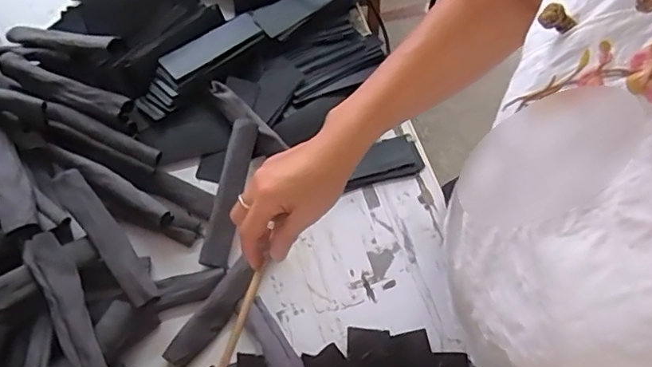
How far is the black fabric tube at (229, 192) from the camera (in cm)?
68.9
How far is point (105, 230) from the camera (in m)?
0.63
